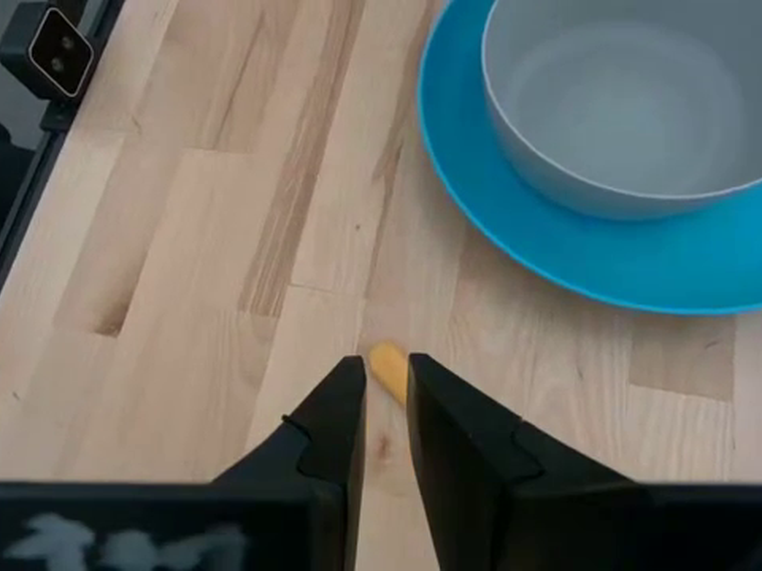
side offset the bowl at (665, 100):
17.7 centimeters right
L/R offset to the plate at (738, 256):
19.2 centimeters right
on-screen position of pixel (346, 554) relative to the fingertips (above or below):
below
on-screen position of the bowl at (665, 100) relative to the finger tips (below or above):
above
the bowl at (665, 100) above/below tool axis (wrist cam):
5.4 centimeters up
